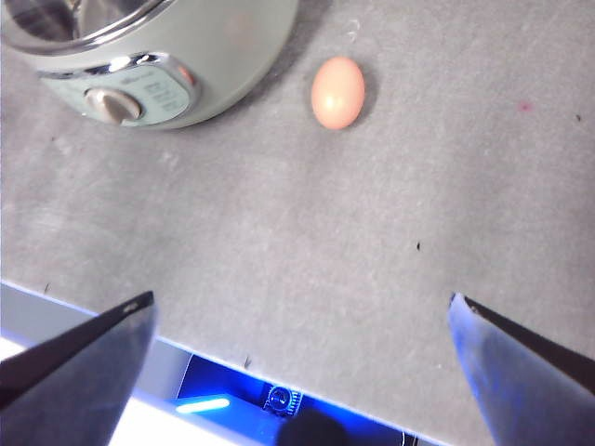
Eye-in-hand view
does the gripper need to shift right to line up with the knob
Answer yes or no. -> No
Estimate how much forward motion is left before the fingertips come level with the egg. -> In the gripper's forward direction, the gap from the tips to the egg measures 9.1 inches.
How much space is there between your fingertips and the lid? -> From the end effector fingertips to the lid it is 13.7 inches.
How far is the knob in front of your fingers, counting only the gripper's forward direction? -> Projected onto the approach axis, the distance from the fingertips to the knob comes to 8.2 inches.
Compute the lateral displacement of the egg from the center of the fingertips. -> Compared with the fingertips, the egg sits off to the side by 1.0 inches to the right.
